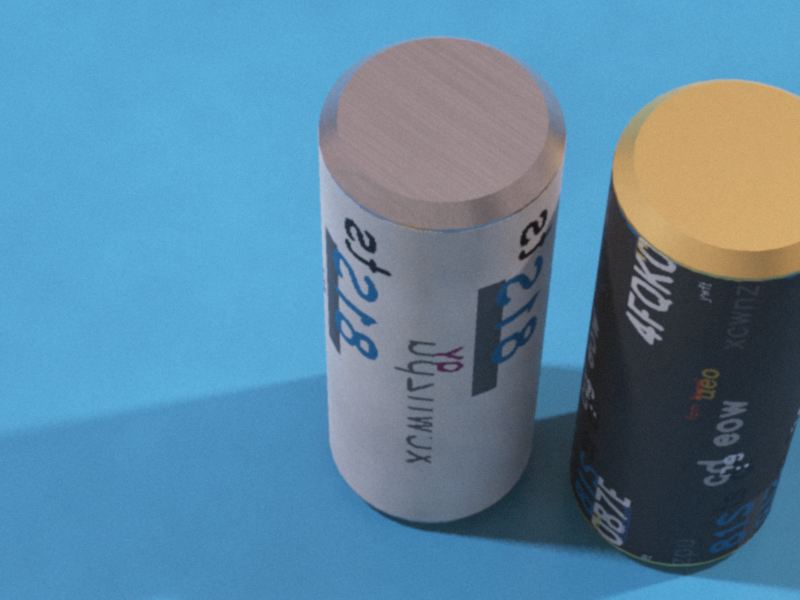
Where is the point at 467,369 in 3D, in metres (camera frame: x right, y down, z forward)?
(0.015, 0.016, 0.494)

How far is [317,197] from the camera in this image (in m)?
0.62

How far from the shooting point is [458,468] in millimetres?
531

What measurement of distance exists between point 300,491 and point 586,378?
0.09 meters

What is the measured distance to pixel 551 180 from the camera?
0.46 metres

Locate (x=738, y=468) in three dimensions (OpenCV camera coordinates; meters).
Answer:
(0.079, 0.039, 0.509)

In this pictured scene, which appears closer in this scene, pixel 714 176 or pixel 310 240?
pixel 714 176

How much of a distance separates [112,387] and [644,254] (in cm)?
18.4

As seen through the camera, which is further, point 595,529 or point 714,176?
point 595,529

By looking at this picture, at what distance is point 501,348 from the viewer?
0.49 meters

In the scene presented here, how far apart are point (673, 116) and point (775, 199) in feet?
0.10

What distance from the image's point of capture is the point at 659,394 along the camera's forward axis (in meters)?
0.48

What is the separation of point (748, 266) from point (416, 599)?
0.15 meters

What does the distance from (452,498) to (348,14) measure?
17.9 centimetres

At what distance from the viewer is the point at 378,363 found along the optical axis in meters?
0.50

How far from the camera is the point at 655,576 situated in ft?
1.80

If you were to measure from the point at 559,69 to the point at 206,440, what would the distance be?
0.16 metres

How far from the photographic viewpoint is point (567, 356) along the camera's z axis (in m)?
0.59

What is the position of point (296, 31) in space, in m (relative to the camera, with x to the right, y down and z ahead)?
(-0.031, -0.081, 0.651)

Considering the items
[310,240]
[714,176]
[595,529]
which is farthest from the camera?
[310,240]

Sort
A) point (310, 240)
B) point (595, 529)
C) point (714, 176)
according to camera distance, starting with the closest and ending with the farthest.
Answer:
point (714, 176)
point (595, 529)
point (310, 240)

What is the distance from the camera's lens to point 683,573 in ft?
1.80
